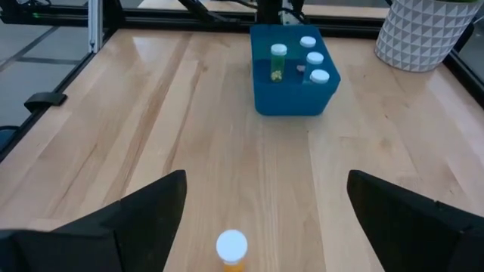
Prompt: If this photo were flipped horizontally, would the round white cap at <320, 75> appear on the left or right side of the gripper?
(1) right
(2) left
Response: (2)

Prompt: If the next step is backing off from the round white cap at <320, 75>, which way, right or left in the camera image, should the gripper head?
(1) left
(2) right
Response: (1)

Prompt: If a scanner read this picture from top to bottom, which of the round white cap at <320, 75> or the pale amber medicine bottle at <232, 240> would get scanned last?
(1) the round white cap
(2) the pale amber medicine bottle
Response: (2)

